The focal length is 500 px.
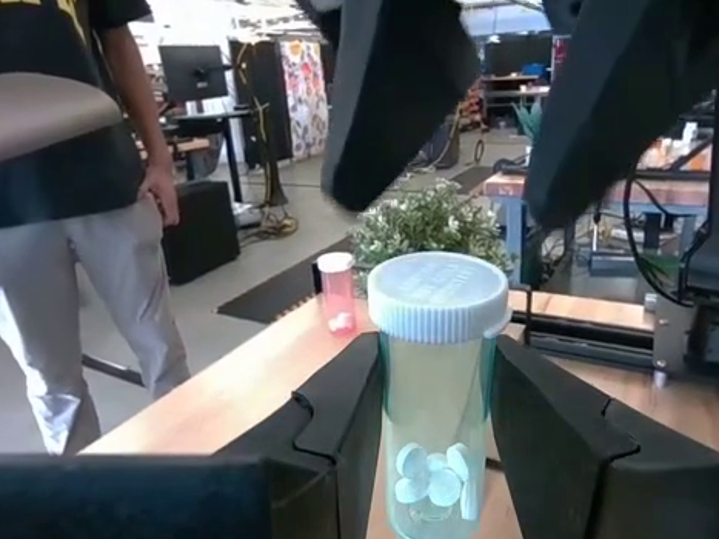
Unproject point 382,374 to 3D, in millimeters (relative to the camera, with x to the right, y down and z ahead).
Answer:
(5, 21, 99)

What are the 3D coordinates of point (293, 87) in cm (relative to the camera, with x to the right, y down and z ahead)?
(-69.8, -195.8, 542.2)

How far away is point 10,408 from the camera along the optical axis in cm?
211.6

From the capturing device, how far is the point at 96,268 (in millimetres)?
1221

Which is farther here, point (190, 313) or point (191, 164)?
point (191, 164)

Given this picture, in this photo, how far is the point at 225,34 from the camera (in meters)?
4.755

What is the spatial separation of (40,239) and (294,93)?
15.490 ft

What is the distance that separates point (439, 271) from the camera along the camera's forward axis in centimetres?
10.8

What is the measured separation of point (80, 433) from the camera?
4.542 feet

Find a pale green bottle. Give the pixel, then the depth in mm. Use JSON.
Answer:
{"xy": [438, 395], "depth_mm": 101}

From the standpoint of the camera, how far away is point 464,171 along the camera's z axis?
5.142 meters

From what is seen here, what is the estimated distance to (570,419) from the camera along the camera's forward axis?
0.066m

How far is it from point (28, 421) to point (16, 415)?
9.8 cm

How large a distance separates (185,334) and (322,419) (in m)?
2.723

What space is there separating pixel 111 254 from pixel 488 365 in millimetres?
1248

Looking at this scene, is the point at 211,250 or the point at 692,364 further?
the point at 211,250

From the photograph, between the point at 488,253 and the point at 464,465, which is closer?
the point at 464,465

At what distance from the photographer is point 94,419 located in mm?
1431
